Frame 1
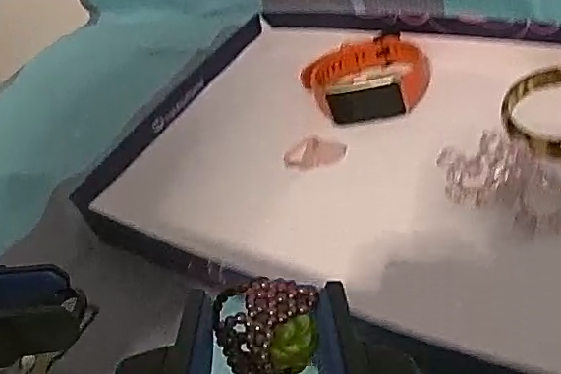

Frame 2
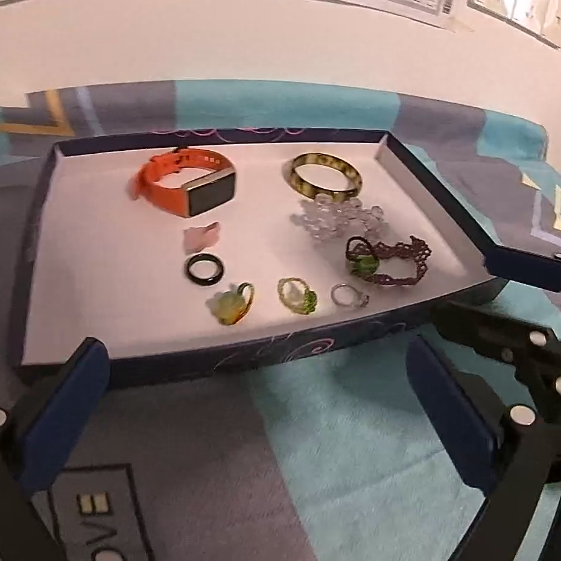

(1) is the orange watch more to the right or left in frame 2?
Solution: Left
